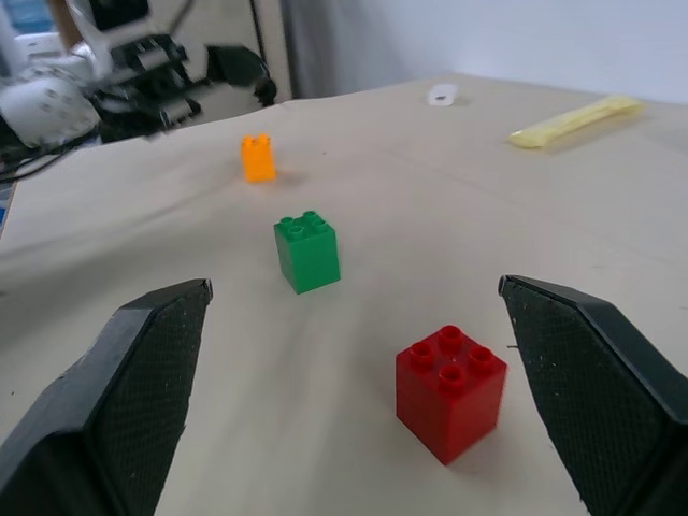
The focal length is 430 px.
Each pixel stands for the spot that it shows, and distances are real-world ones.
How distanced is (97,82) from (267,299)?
19.5 centimetres

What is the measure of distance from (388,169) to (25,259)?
0.338 m

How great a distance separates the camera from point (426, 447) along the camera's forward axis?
0.566 ft

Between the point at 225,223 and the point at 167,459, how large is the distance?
1.025 ft

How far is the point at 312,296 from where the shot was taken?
0.269m

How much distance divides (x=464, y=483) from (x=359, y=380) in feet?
0.215

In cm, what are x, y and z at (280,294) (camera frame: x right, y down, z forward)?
(-3.8, 2.4, 27.5)

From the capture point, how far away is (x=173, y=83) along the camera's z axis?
0.995 ft

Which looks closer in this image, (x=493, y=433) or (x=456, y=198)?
(x=493, y=433)

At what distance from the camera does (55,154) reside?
33.1 centimetres

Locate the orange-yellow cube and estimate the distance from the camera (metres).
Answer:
(257,157), 0.435 metres

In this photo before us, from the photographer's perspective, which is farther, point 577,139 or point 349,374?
point 577,139

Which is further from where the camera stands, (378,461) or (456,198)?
(456,198)

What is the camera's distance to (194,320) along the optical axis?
9.1 centimetres

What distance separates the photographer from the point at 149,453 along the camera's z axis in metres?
0.068

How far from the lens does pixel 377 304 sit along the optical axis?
0.255 meters

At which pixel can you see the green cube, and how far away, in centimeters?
[307, 251], 26.1 centimeters

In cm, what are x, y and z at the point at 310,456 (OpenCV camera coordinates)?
(-1.2, 8.2, 17.4)

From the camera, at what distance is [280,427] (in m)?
0.187
